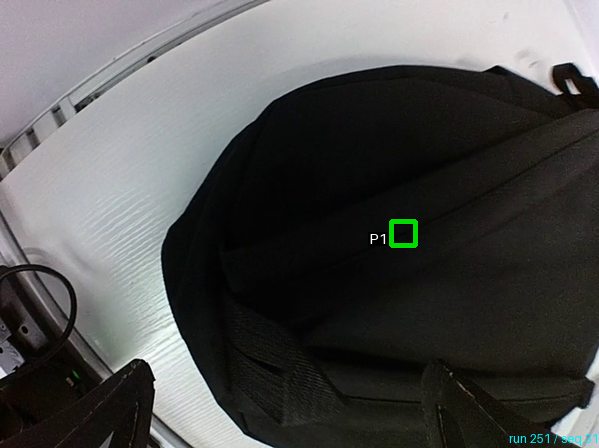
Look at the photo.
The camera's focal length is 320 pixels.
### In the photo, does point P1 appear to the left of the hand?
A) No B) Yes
A

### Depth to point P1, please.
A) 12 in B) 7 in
B

